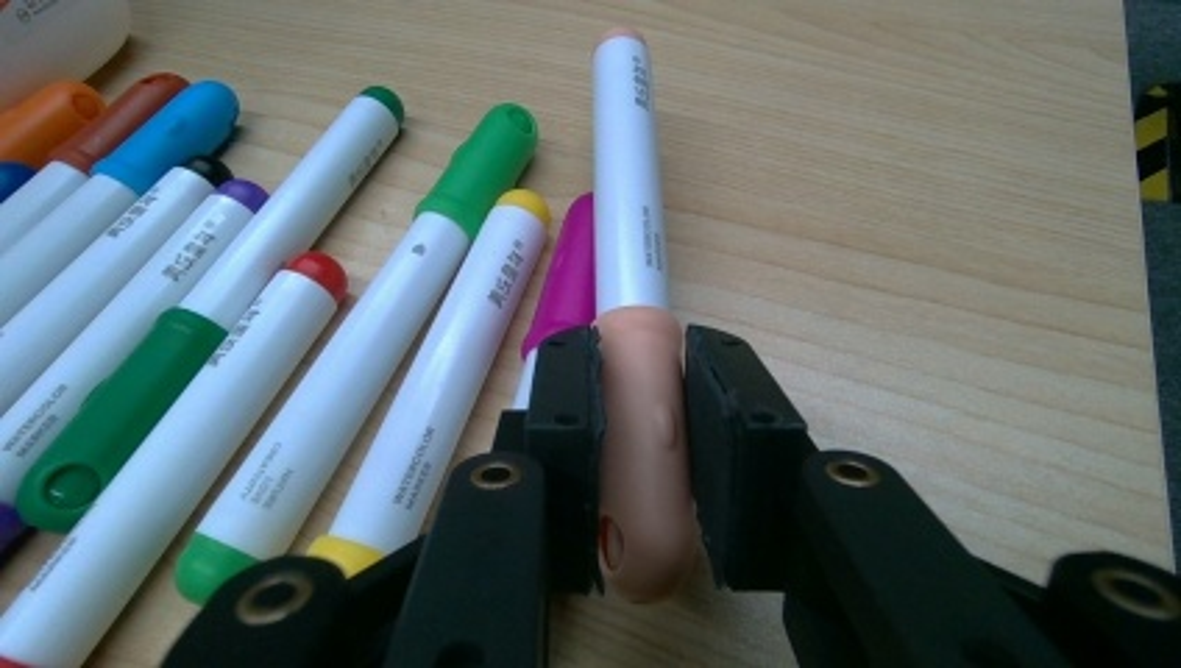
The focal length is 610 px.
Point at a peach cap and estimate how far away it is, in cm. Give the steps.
Location: (642, 407)
Endpoints: (646, 310), (649, 599)
Size in pixels = sqrt((649 - 646)^2 + (599 - 310)^2) = 289 px
True size: about 4.2 cm
Distance from the camera = focal length * true size / size in pixels = 610 * 4.2 / 289 = 8.9 cm
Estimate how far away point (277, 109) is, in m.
0.20
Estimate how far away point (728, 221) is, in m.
0.16
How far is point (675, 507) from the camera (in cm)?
7.9
